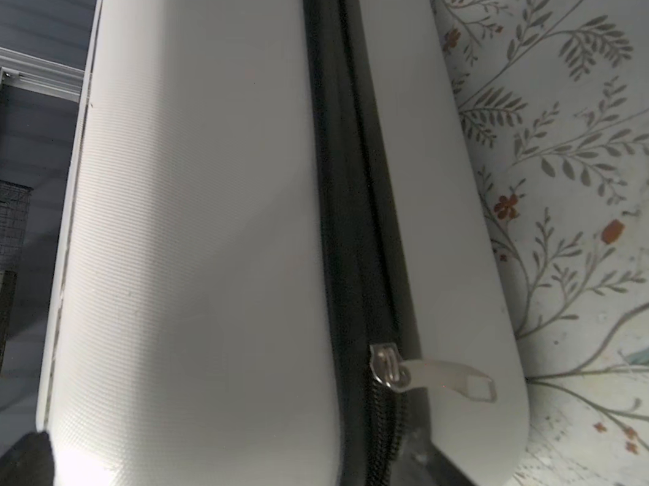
- Farther one, the spot at (x=21, y=52) or the spot at (x=337, y=78)?
- the spot at (x=21, y=52)
- Please tell me the depth of the spot at (x=286, y=171) as seen from the camera.
- 0.147 metres
- How far do you reckon the spot at (x=21, y=52) is from the spot at (x=337, y=78)?
- 0.756 metres
- Tell me the distance between the camera and the spot at (x=534, y=458).
- 0.226 metres
- Check if the spot at (x=143, y=401) is closer to camera than the spot at (x=591, y=334). Reply YES or NO.
- YES
- What's the distance to the spot at (x=40, y=178) from the camera position?
- 0.662 metres
- Give me the direct distance from the spot at (x=591, y=334) to the spot at (x=286, y=171).
- 0.154 metres
- Taking depth into account, what's the distance between the spot at (x=534, y=458) and the spot at (x=143, y=401)?
- 0.192 metres
